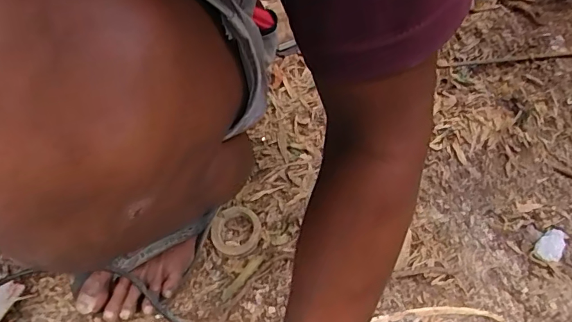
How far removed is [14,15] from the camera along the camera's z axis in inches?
6.07

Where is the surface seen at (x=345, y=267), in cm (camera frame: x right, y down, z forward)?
(4.2, 7.5, 32.3)

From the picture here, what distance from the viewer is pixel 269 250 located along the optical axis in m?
0.607

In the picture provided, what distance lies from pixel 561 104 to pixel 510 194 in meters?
0.180

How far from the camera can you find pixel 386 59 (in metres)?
0.250

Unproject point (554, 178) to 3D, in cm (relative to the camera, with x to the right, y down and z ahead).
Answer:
(38.0, 2.5, 63.6)

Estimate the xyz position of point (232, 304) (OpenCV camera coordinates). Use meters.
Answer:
(-0.065, 0.176, 0.576)

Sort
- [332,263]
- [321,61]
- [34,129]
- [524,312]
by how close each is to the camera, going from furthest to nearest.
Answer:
[524,312] → [332,263] → [321,61] → [34,129]

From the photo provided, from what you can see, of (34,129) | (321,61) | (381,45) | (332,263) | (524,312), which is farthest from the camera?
(524,312)

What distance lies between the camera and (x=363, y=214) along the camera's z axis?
1.007 feet

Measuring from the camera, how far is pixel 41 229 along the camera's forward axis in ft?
0.576

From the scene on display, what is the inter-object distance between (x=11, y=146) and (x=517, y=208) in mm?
608

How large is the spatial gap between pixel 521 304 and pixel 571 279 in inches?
2.91

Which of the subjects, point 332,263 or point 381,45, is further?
point 332,263

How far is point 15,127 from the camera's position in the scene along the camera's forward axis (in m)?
0.156

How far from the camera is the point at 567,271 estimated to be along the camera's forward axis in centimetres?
56.3

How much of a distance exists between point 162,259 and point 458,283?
0.362 metres

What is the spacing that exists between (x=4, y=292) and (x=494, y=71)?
28.31 inches

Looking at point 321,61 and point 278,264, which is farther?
point 278,264

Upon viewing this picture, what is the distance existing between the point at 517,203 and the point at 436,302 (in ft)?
0.611

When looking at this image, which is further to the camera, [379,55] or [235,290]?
[235,290]

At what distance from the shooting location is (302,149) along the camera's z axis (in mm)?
678

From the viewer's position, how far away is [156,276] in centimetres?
56.3
